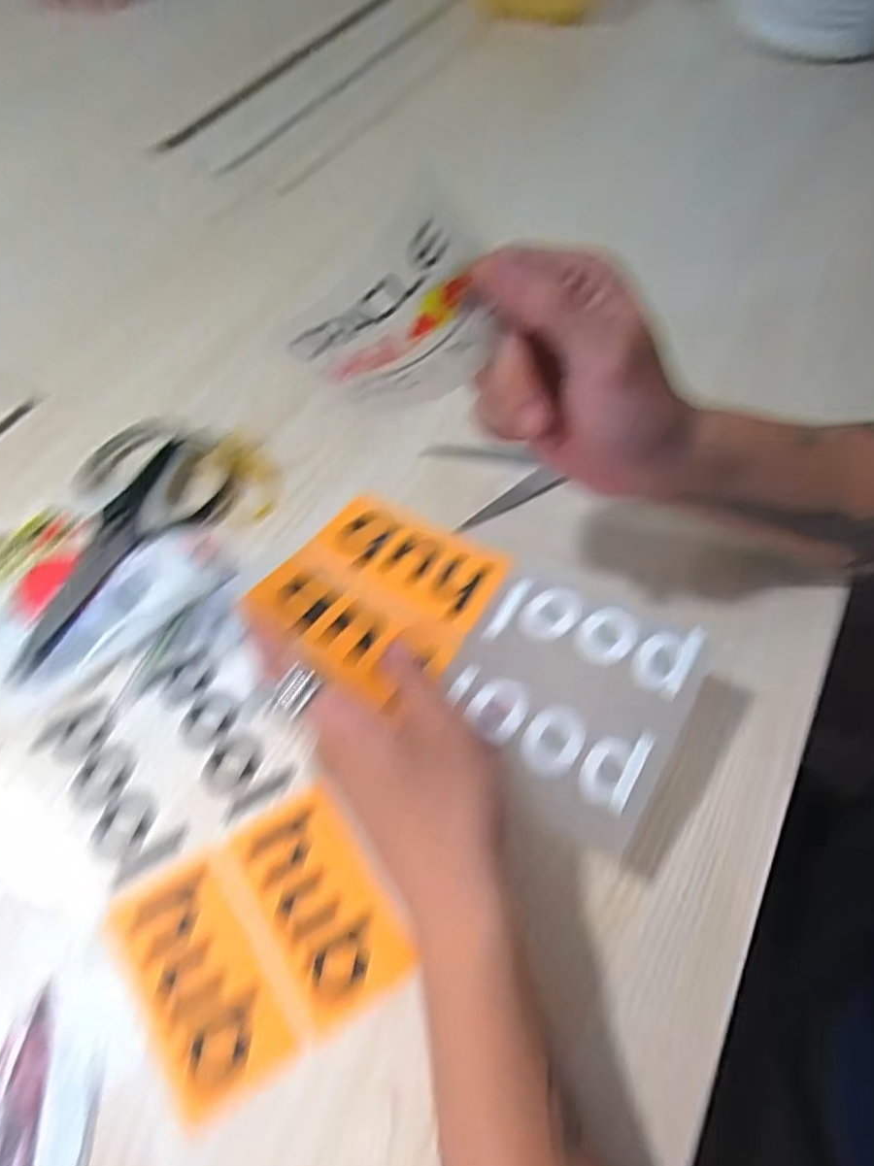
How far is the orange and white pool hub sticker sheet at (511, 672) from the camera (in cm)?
30.9
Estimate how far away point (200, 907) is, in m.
0.31
